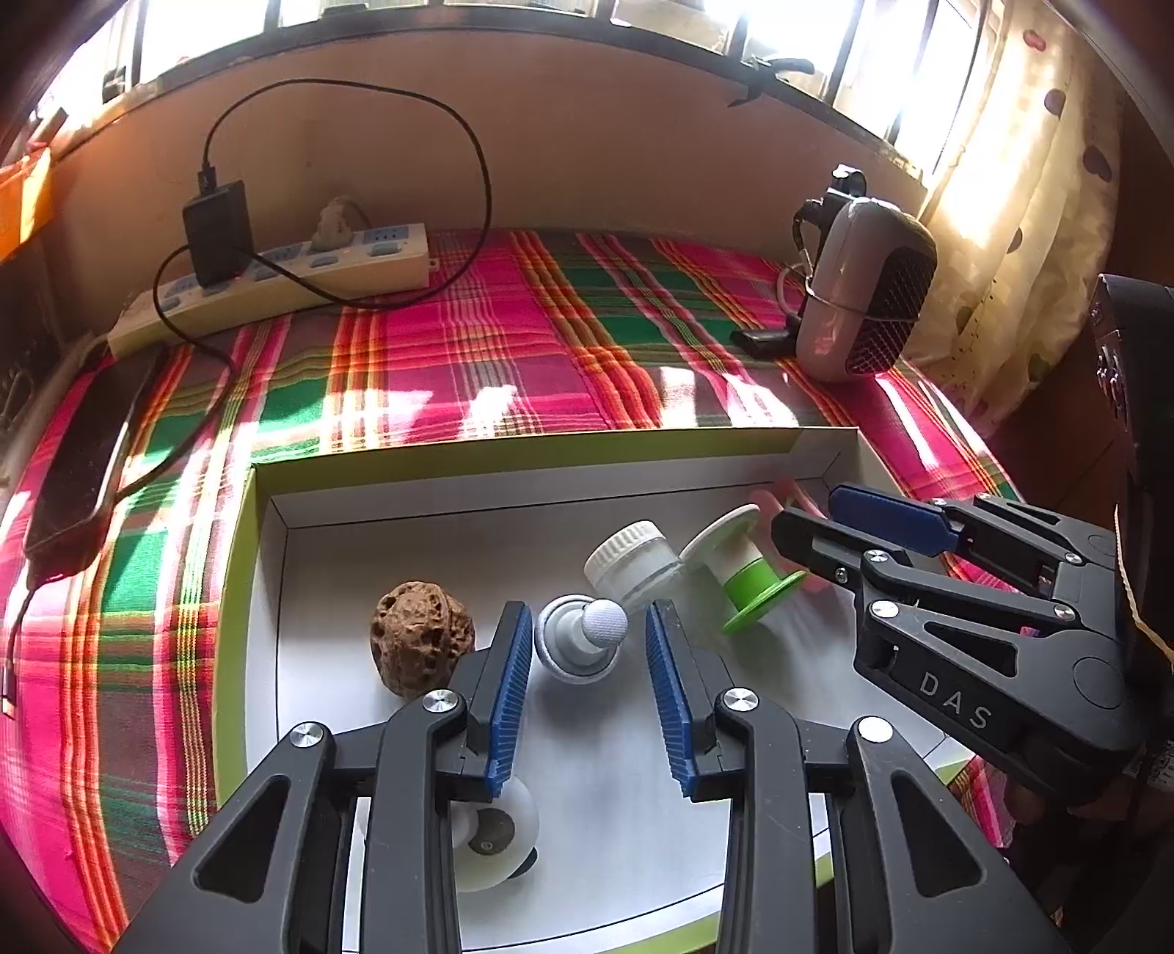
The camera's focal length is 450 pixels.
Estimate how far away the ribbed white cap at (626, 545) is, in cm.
13.4
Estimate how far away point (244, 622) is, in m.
0.094
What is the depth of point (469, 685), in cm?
8.4
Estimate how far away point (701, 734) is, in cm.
7.2
